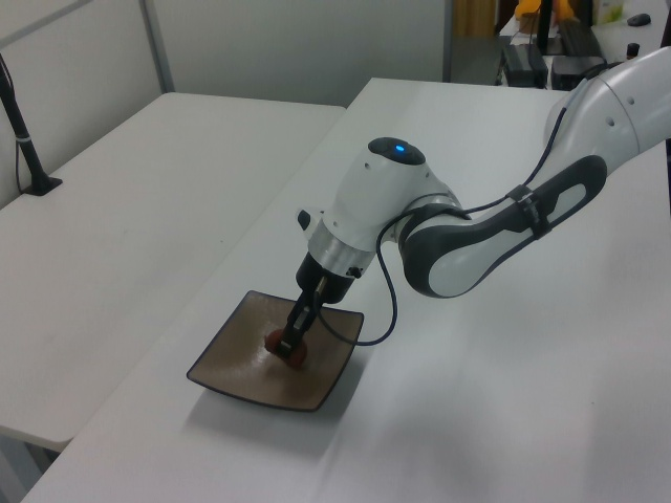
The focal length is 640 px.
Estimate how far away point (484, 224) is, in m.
0.734
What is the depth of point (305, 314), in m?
0.863
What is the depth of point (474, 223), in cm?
74.1
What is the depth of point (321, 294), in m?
0.849
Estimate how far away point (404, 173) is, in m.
0.753
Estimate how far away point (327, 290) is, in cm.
84.5
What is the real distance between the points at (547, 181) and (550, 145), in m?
0.053
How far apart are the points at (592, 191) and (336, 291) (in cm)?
34.0
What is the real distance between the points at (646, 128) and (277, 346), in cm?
55.8
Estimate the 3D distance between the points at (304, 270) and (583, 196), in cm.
35.9
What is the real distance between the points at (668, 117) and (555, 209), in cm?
16.9
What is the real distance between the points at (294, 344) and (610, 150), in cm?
47.0
